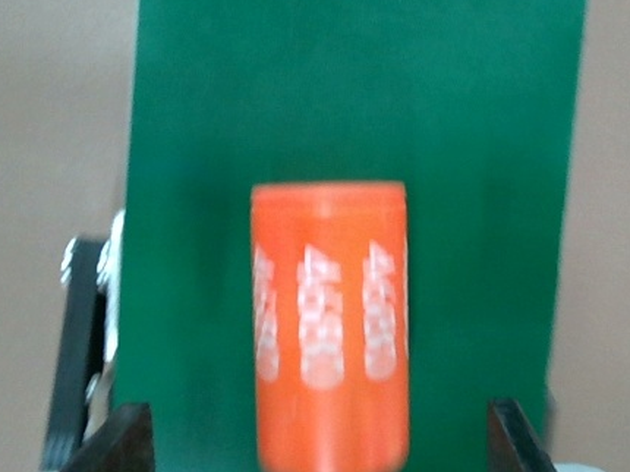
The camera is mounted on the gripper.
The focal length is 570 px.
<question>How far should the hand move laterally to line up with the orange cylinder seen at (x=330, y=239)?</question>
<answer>right by 0.1 inches</answer>
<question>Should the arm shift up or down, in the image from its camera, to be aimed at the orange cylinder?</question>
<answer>up</answer>
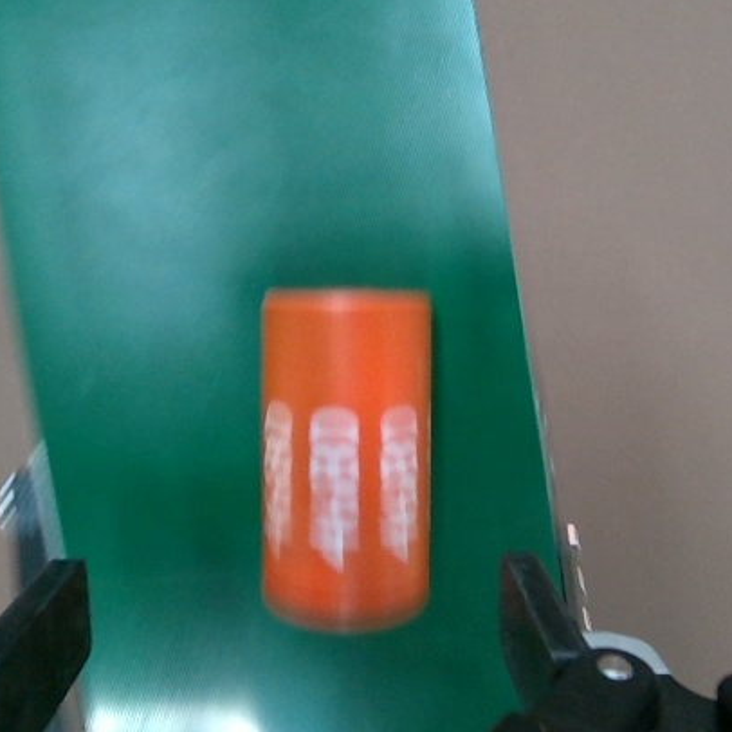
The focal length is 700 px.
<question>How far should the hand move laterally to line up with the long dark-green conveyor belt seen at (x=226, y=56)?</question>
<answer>left by 0.9 inches</answer>
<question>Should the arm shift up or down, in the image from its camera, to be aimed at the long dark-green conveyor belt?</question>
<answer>up</answer>
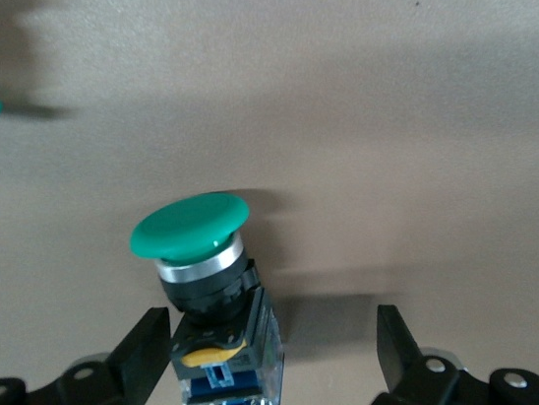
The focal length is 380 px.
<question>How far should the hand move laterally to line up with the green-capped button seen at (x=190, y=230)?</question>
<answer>left by 0.9 inches</answer>
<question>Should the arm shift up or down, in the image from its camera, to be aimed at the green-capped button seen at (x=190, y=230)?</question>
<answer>up</answer>
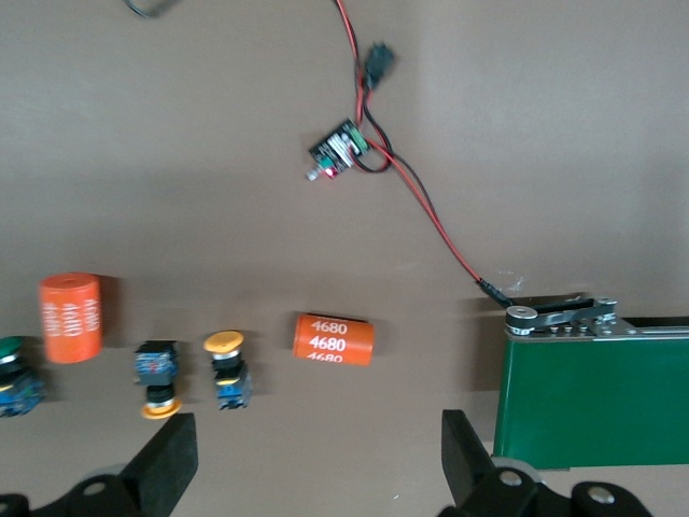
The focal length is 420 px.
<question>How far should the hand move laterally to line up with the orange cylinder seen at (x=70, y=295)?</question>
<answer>left by 10.1 inches</answer>
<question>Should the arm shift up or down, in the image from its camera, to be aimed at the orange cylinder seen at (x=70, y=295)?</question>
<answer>up</answer>
